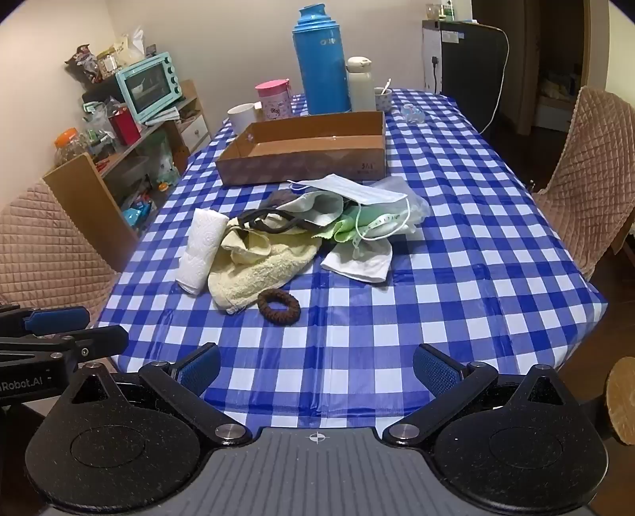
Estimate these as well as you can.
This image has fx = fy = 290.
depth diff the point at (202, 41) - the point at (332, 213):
69.0cm.
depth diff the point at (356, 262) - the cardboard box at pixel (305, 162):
-13.8cm.
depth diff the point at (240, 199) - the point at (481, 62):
-28.7cm.
